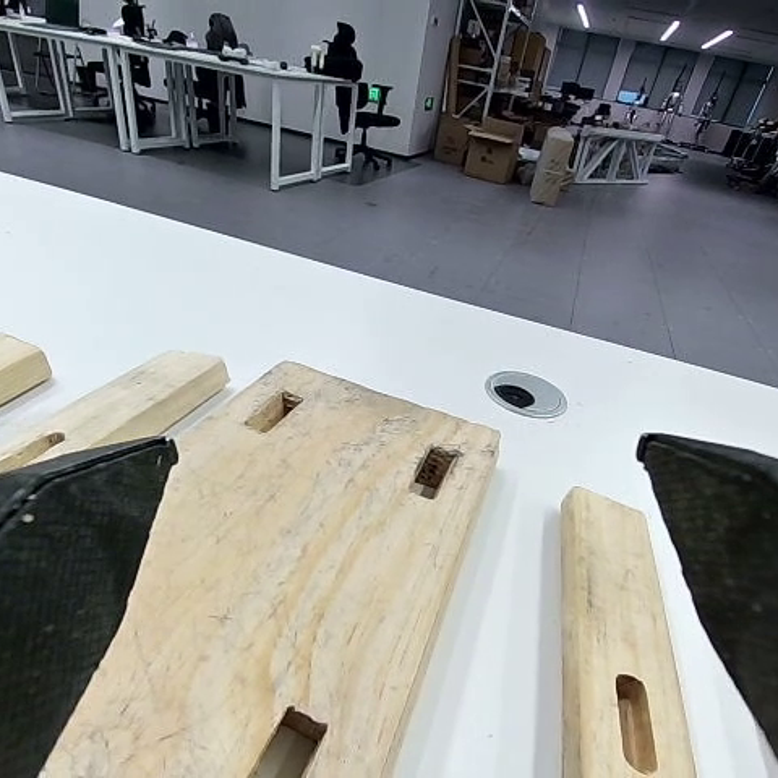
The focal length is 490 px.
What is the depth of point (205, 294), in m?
0.41
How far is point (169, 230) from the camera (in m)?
0.51
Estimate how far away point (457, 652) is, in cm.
19.4
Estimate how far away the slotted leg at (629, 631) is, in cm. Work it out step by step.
Actual size ≈ 4.1 cm
Endpoints: (561, 632), (670, 631)
Size in the image = √((670 − 561)² + (632 − 631)²) = 109 px
Depth = focal length × actual size ÷ size in the image = 490 × 4.1 ÷ 109 = 18.4 cm
